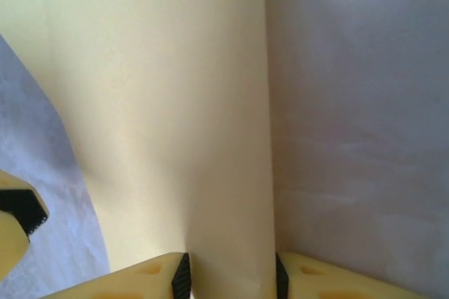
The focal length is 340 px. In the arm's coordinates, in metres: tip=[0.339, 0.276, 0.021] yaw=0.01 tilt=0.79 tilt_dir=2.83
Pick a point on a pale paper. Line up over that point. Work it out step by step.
Pale paper: pixel (136, 27)
Where the gripper would land: (231, 268)
Error right in the image ≈ -0.040 m
Error up in the image ≈ 0.066 m
Image right, in the arm's axes = (cos(yaw), sin(yaw)) = (cos(0.01), sin(0.01)) = (1.000, 0.010)
Image up, in the arm's axes = (-sin(yaw), cos(yaw)) = (-0.010, 1.000)
Move = error right × image right + error up × image up = -0.040 × (1.000, 0.010) + 0.066 × (-0.010, 1.000) = (-0.041, 0.066) m
New position = tip + move = (0.339, 0.276) + (-0.041, 0.066) = (0.298, 0.342) m
Length of the move = √((-0.041)² + 0.066²) = 0.078 m
Already lined up (within 0.02 m)? 0.078 ≥ 0.02, so no
